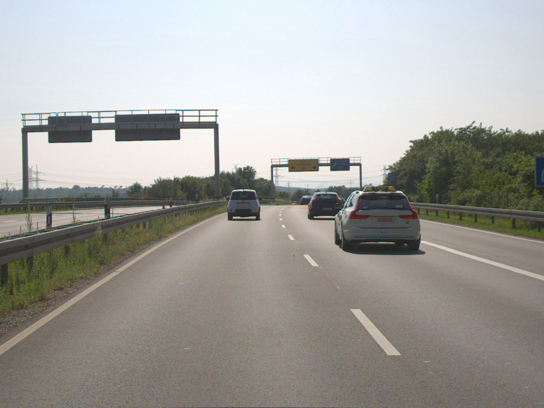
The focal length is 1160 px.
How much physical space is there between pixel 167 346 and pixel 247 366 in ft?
4.84

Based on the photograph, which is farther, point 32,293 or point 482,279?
point 482,279

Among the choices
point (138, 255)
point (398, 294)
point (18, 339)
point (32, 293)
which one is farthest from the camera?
point (138, 255)

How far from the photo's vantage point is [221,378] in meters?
9.25

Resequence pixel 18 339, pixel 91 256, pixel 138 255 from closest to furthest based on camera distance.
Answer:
pixel 18 339 → pixel 91 256 → pixel 138 255

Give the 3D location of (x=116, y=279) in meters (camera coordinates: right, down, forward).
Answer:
(-2.52, 1.22, 18.85)

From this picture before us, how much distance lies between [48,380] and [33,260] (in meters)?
9.84

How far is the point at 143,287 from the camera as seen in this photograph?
1733 centimetres

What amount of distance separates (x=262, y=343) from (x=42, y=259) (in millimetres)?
8636

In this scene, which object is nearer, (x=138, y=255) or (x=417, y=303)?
(x=417, y=303)

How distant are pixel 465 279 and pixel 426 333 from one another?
7.09 m

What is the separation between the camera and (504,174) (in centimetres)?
6236

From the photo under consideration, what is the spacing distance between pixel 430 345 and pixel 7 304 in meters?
5.40

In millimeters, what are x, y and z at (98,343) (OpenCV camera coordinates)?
(-1677, 1339, 11220)

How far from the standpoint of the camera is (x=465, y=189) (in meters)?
64.6

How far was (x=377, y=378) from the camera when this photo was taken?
9387 millimetres

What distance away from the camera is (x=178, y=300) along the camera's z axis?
15.5m

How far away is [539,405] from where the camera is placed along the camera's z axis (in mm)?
8208

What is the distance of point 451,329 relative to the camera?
1259 centimetres

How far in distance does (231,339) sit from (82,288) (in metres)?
6.26

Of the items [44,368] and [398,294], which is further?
[398,294]

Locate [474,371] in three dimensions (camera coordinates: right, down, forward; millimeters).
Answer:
(1682, 1383, 9723)

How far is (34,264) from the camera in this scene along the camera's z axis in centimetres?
1849
